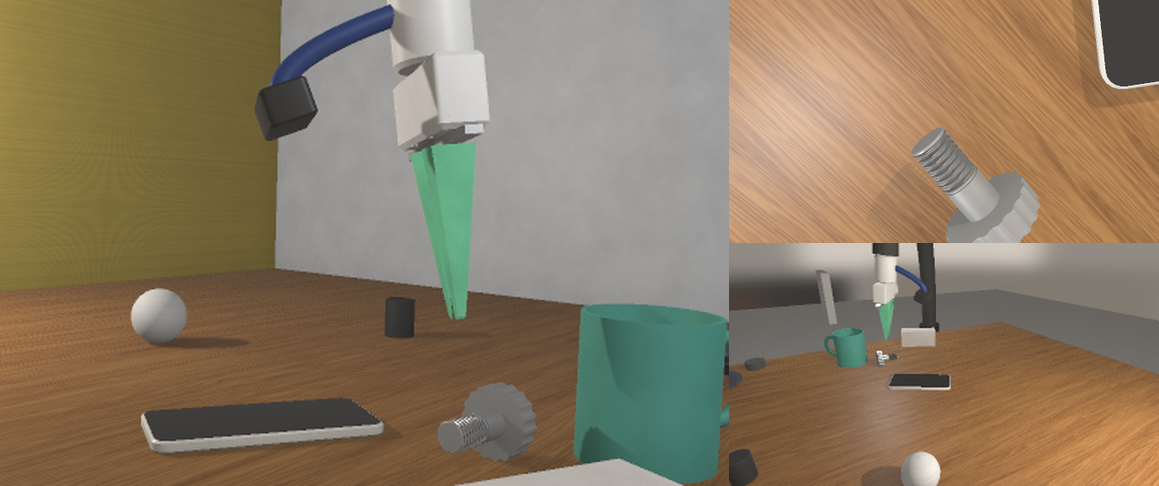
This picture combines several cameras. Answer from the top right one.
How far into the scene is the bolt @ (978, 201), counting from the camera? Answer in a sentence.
The scene depth at the bolt @ (978, 201) is 20.4 cm.
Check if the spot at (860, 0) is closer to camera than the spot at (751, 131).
Yes.
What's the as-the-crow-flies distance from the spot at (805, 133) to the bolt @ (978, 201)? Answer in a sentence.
A string stretched from the spot at (805, 133) to the bolt @ (978, 201) would measure 10.4 cm.
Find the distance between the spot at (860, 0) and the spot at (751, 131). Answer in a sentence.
As the crow flies, the spot at (860, 0) to the spot at (751, 131) is 10.0 cm.
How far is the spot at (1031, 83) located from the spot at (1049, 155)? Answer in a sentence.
distance from the spot at (1031, 83) to the spot at (1049, 155) is roughly 4.1 cm
